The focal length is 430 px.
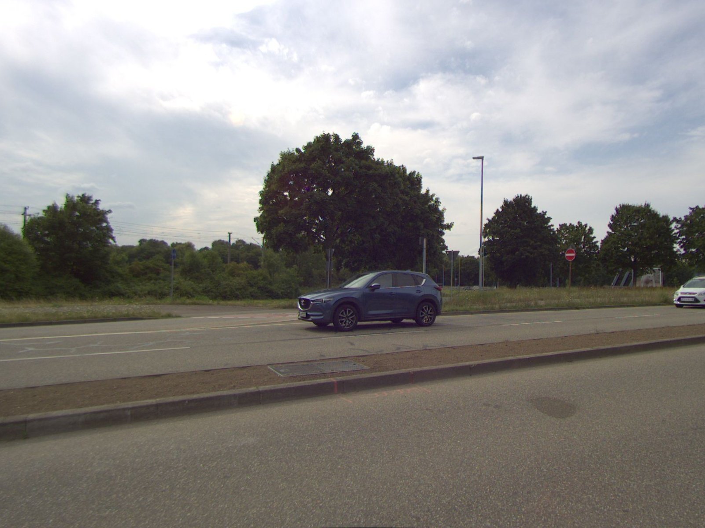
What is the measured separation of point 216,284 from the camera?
212 ft

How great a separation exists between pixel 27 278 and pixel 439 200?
1577 inches

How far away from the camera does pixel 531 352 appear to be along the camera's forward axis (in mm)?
7115

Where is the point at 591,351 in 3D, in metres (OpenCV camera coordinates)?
(4.22, 1.48, 7.47)

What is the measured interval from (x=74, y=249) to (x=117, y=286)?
285 inches

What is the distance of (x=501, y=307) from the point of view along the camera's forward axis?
18989 mm

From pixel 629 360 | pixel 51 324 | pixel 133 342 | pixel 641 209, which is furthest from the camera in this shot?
pixel 641 209

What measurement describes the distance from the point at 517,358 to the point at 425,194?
123 feet

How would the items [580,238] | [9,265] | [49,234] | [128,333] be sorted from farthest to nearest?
[580,238] > [49,234] > [9,265] > [128,333]

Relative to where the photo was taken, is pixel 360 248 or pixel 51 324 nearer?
pixel 51 324

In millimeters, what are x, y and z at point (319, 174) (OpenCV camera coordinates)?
(-2006, -5274, 26629)

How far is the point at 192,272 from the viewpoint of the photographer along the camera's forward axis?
217ft

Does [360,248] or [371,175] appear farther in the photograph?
[360,248]

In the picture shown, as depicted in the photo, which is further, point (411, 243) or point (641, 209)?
point (641, 209)

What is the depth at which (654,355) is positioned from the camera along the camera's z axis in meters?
7.52

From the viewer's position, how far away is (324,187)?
27.5 metres

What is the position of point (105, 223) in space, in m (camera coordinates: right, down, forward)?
(-28.88, -4.59, 52.07)

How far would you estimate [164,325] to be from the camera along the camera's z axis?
535 inches

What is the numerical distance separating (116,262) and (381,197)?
4405 centimetres

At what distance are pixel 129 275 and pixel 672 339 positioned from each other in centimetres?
6132

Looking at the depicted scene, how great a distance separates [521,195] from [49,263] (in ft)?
207

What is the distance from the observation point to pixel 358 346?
8812 mm

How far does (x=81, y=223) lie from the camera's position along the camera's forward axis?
47959 millimetres
